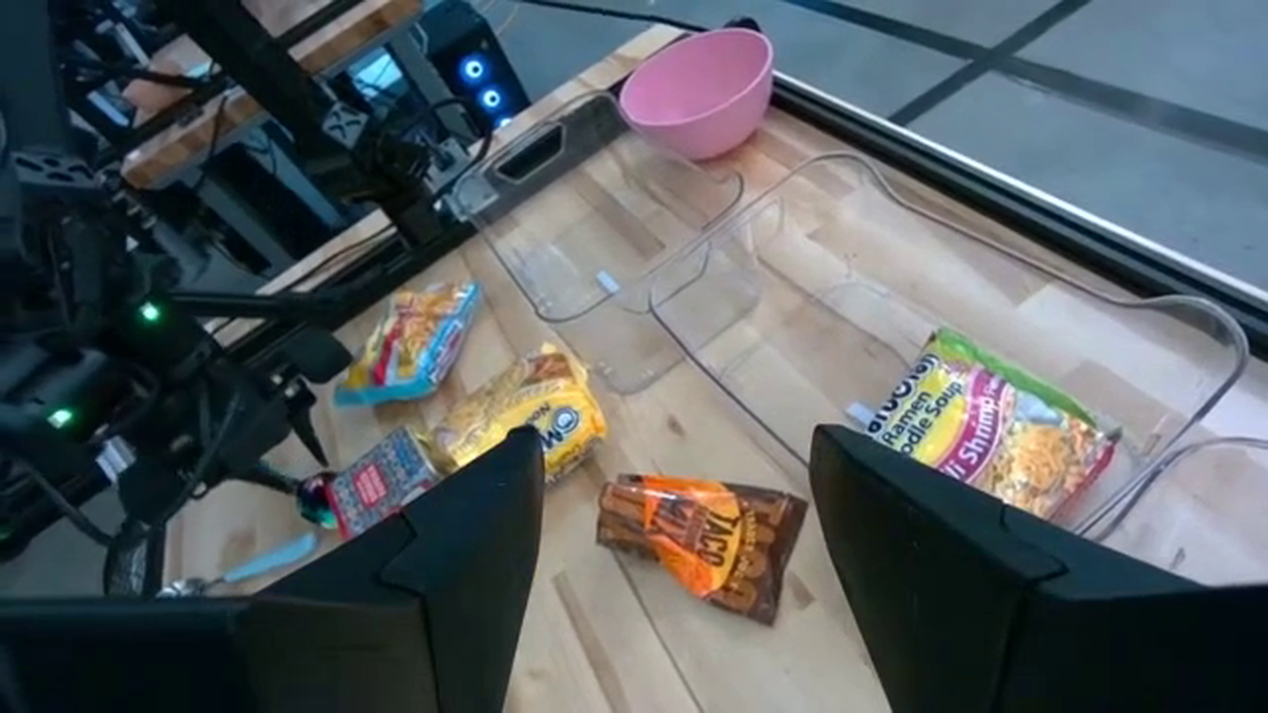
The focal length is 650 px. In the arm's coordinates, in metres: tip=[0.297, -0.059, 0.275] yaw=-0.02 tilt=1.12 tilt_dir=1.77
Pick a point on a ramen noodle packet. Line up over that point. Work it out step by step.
Ramen noodle packet: pixel (987, 424)
Going straight down, the gripper lands: below the image
Error right in the image ≈ 0.085 m
Error up in the image ≈ 0.134 m
Image right, in the arm's axes = (cos(yaw), sin(yaw)) = (cos(-0.02), sin(-0.02)) = (1.000, -0.020)
Image up, in the arm's axes = (-sin(yaw), cos(yaw)) = (0.020, 1.000)
Move = error right × image right + error up × image up = 0.085 × (1.000, -0.020) + 0.134 × (0.020, 1.000) = (0.088, 0.132) m
New position = tip + move = (0.297, -0.059) + (0.088, 0.132) = (0.385, 0.073) m
Distance to move = √(0.088² + 0.132²) = 0.159 m
Already lined up (within 0.02 m)? 0.159 ≥ 0.02, so no
